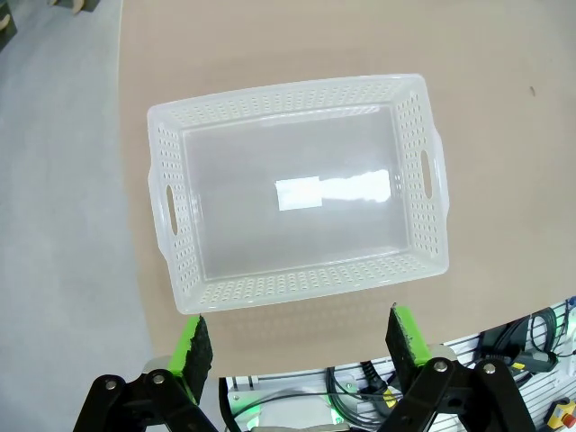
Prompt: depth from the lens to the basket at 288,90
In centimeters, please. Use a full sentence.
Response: Looking through the camera, the basket at 288,90 is about 30.7 centimeters away.

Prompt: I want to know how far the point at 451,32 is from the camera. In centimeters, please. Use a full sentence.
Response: Measured from the camera, the point at 451,32 is 37.2 centimeters away.

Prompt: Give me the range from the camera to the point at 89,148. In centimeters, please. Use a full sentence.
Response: The distance between the lens and the point at 89,148 is 112.9 centimeters.

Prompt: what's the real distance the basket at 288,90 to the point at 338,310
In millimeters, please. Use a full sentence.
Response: The real-world distance between the basket at 288,90 and the point at 338,310 is approximately 267 millimeters.

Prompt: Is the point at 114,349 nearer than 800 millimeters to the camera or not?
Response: nope

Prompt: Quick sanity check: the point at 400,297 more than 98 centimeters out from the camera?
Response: nope

